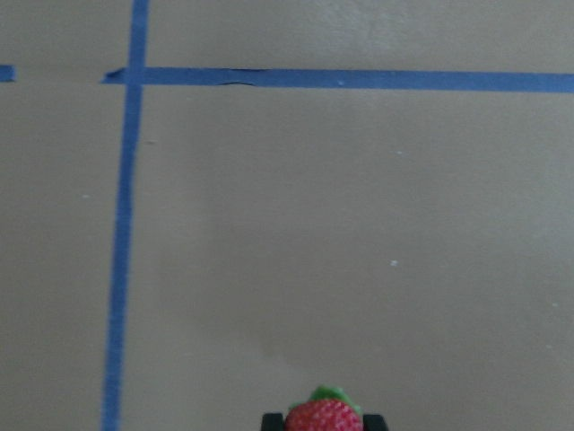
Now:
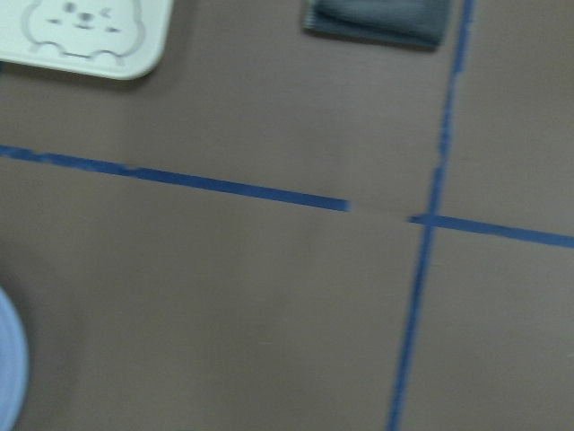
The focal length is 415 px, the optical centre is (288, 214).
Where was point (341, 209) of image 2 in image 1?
[4, 79]
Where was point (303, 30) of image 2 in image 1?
out of view
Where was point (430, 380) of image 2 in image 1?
[158, 323]
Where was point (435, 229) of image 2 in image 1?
[143, 88]
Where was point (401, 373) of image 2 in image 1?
[111, 316]
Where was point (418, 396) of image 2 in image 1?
[141, 350]
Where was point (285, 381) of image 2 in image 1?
out of view
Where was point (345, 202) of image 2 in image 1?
[8, 68]
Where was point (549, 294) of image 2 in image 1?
[336, 164]
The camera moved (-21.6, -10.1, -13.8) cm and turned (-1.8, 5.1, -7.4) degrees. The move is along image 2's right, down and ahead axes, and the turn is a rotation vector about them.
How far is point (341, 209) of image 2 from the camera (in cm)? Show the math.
Match in image 1: (4, 79)
Lens distortion: small
With the camera's turn undone = (4, 79) rotated by (1.8, -5.1, 7.4) degrees = (-35, 14)
Parallax in x = -35 - 341 = -376 px
Pixels from centre = -35 - 288 = -323 px
Depth = (focal length * move right - pixels from centre * move ahead) / parallax = (415 * (-21.6) - (-323) * (-13.8)) / (-376) = (-8964 - 4457.4) / (-376) = -13421.4 / (-376) = 35.7 cm
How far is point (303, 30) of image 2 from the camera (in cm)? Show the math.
Match in image 1: out of view, so can't triangulate
Estimated depth ≈ 36.2 cm
